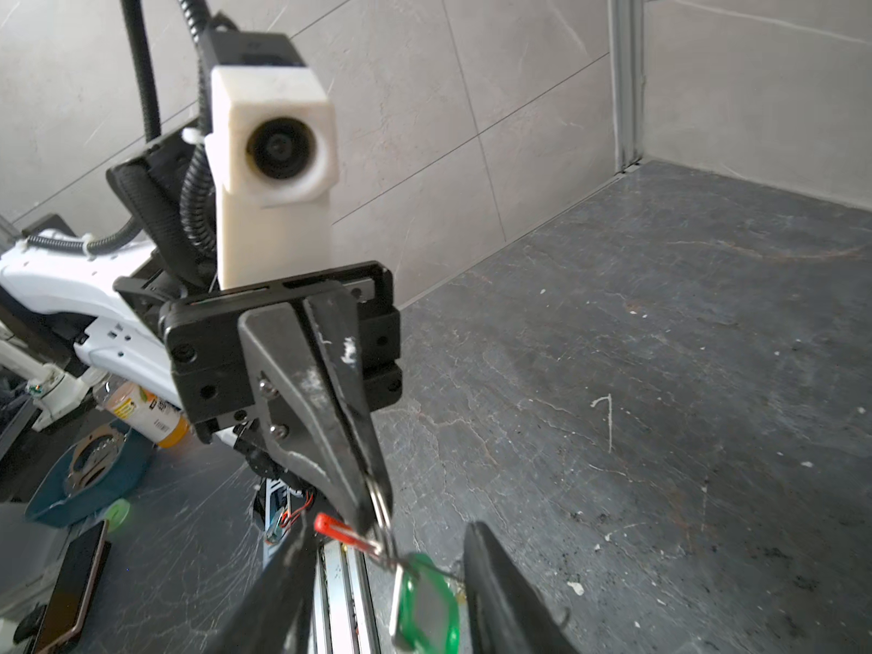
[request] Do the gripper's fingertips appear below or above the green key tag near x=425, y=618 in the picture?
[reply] Above
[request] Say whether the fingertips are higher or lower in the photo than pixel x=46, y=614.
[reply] Higher
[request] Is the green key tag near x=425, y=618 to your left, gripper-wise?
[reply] Nope
